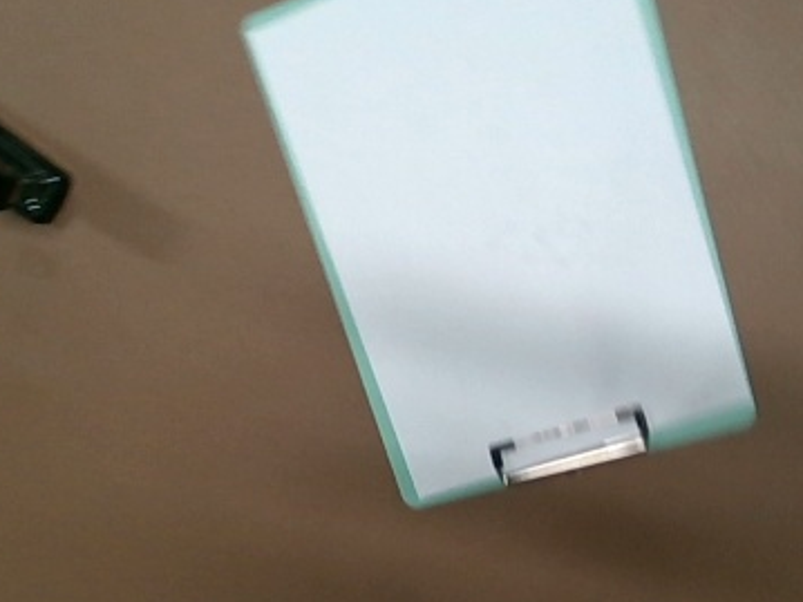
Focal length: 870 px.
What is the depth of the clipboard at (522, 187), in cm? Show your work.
True size ≈ 22.1 cm
Endpoints: (315, 239), (686, 147)
Apparent size = sqrt((686 - 315)^2 + (239 - 147)^2) = 382 px
Distance from the camera = focal length * true size / apparent size = 870 * 22.1 / 382 = 50.3 cm
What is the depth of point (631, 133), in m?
0.479
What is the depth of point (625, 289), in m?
0.500
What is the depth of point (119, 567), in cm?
61.0
